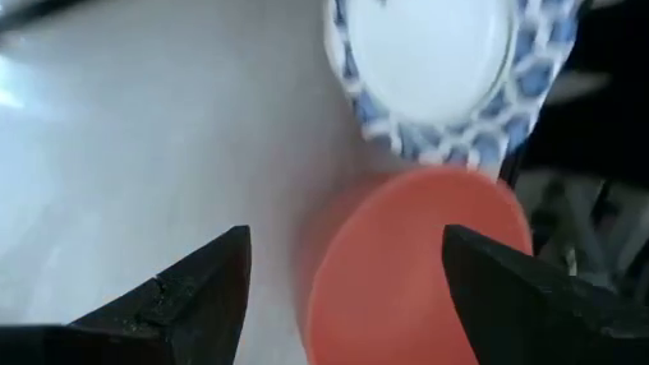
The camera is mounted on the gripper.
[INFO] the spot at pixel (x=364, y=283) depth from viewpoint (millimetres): 298
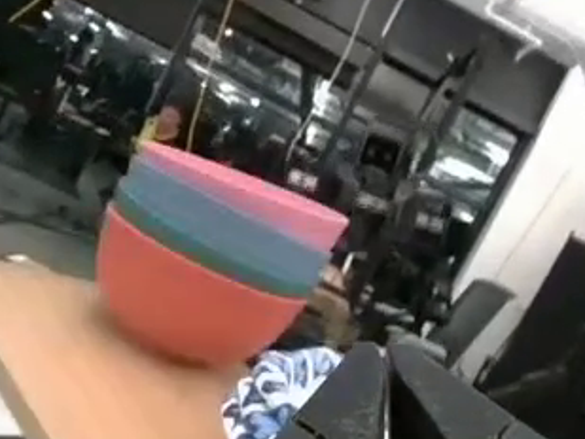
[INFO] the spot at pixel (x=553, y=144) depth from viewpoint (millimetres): 4568
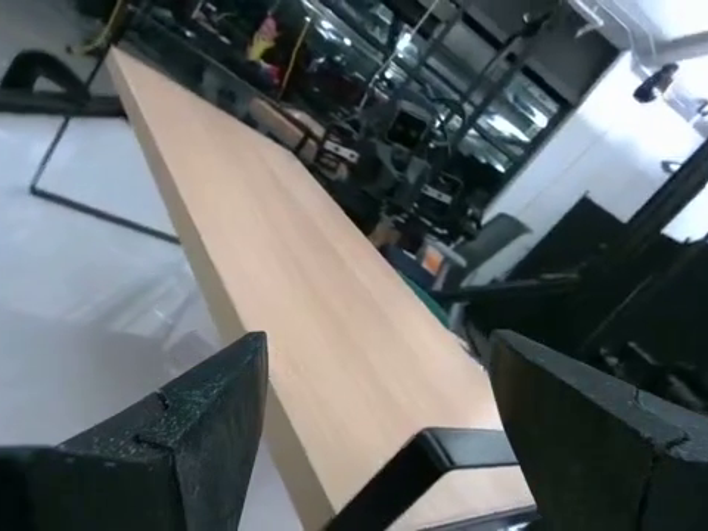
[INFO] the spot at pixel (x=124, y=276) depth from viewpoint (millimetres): 419
